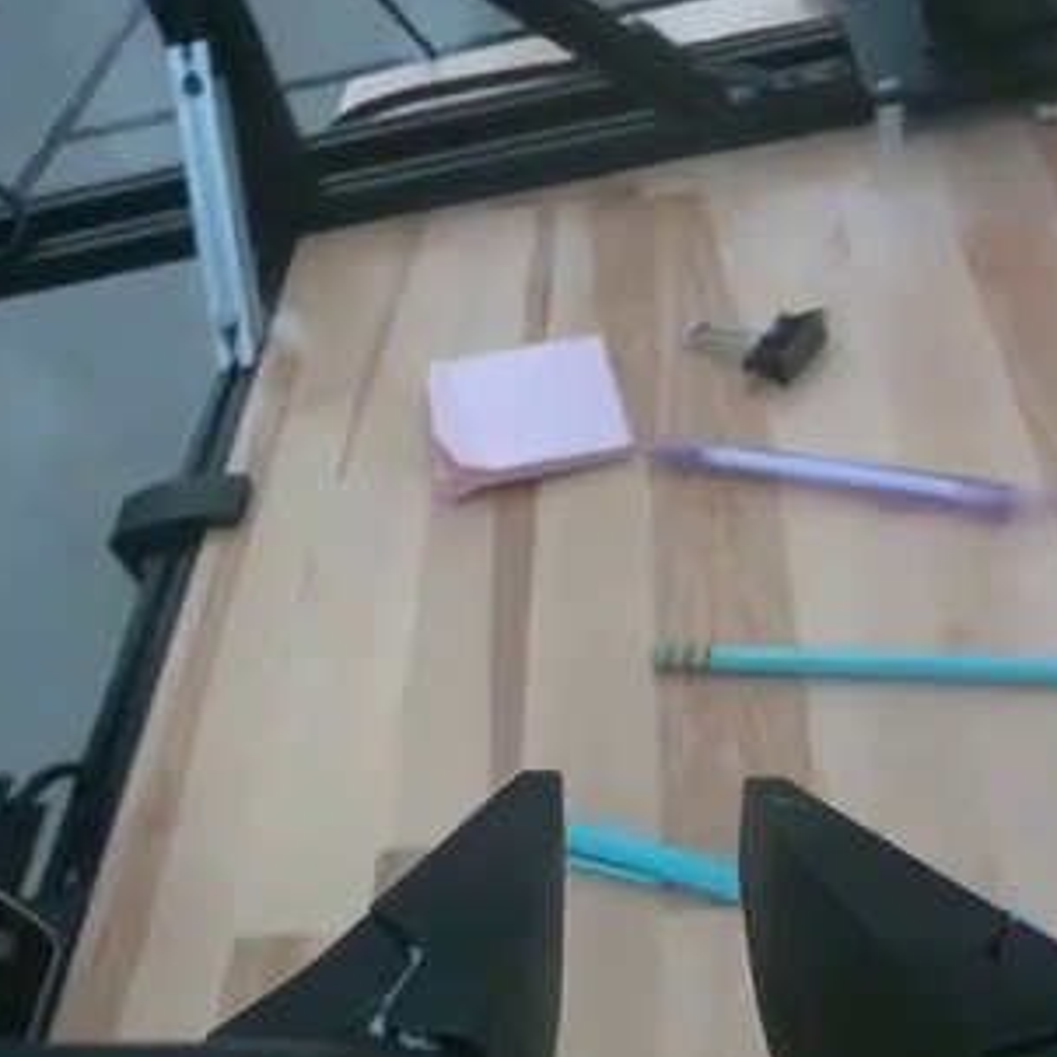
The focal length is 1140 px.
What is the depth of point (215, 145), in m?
0.531
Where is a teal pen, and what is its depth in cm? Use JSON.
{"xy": [677, 656], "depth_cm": 36.6}
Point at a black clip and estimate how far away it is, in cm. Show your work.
Location: (197, 505)
Endpoints: (110, 548), (247, 477)
Apparent size = √((247 - 110)² + (548 - 477)²) = 154 px
Actual size ≈ 6.4 cm
Depth = focal length · actual size / apparent size = 1140 · 6.4 / 154 = 47.4 cm
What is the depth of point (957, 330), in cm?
43.8
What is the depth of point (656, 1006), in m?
0.298
